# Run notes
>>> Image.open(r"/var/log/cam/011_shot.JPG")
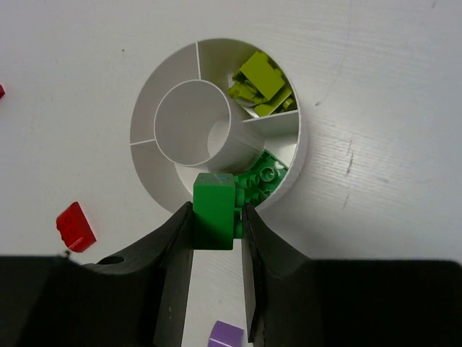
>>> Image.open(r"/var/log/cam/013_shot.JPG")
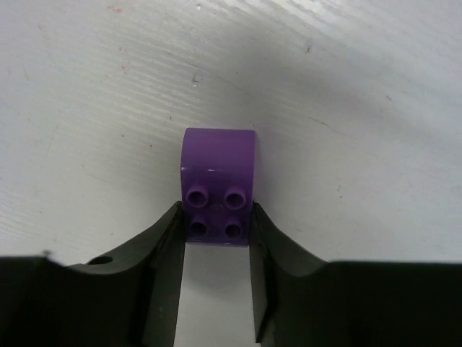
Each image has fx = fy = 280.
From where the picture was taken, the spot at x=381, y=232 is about 151 millimeters away.
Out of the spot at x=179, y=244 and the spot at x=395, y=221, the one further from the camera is the spot at x=395, y=221.
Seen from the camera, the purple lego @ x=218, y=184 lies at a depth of 121 millimeters.
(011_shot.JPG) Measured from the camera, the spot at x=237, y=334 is 297 millimeters away.
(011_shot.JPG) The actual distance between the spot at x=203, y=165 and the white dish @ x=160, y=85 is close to 100 millimeters.
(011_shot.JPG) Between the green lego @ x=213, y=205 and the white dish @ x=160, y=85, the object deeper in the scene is the white dish.
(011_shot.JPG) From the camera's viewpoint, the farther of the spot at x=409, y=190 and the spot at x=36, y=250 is the spot at x=36, y=250.
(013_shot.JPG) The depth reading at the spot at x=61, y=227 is 160 millimeters.
